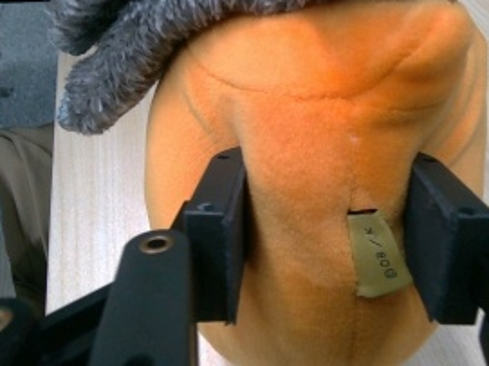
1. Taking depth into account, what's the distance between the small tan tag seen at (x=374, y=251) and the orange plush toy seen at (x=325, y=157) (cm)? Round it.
2 cm
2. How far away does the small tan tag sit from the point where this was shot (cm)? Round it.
8 cm, roughly.
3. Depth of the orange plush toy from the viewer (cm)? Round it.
Roughly 8 cm.
